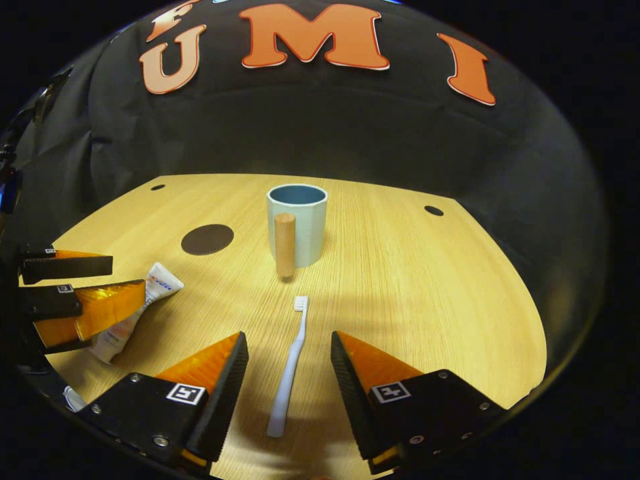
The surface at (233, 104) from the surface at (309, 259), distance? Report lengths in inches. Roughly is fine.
19 in
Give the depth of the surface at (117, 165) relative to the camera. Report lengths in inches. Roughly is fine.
18 in
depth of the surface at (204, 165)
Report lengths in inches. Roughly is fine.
22 in
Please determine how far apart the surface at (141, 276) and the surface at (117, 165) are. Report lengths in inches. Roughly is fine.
25 in
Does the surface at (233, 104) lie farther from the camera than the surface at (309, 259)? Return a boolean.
True
